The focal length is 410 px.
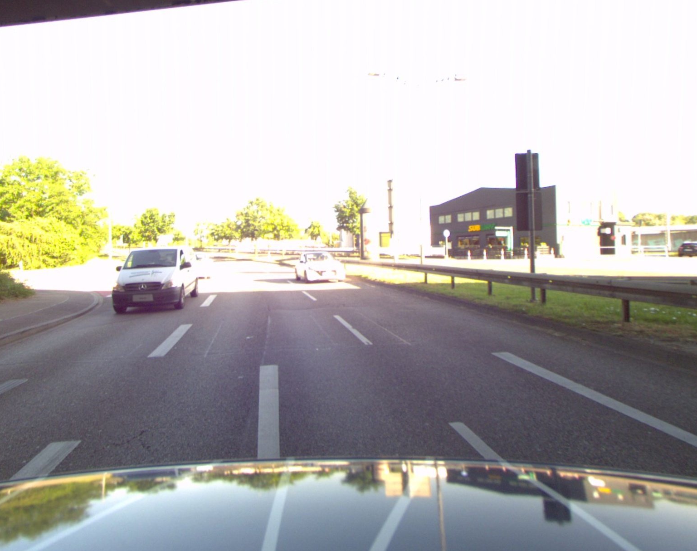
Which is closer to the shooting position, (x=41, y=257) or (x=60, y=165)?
(x=41, y=257)

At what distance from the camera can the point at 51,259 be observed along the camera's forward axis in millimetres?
40096

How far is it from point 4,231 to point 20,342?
1646 inches

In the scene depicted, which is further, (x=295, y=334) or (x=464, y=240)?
(x=464, y=240)

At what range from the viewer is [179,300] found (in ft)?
36.0

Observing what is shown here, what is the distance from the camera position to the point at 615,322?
8319 mm

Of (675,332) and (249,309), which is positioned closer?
(675,332)

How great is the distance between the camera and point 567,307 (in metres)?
10.1

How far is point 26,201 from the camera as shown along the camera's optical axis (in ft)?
147

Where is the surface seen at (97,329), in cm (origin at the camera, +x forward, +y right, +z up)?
(915, -598, -131)

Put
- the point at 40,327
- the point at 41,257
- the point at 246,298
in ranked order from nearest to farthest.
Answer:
the point at 40,327
the point at 246,298
the point at 41,257

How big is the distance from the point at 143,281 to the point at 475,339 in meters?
8.38

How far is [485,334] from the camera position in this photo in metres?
8.15

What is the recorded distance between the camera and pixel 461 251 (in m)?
53.8

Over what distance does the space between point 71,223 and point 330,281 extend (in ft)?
142

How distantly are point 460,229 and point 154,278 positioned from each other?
48419 mm

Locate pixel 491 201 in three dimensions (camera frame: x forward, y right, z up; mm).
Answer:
(50789, 16246, 8833)

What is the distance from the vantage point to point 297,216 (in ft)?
169

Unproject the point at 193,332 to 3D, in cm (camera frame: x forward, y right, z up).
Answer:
(850, -335, -121)

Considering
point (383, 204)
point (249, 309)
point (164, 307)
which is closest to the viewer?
point (164, 307)

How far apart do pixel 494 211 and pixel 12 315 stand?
48691 mm

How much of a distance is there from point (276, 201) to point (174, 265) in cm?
5082

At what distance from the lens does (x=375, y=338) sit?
25.6 feet
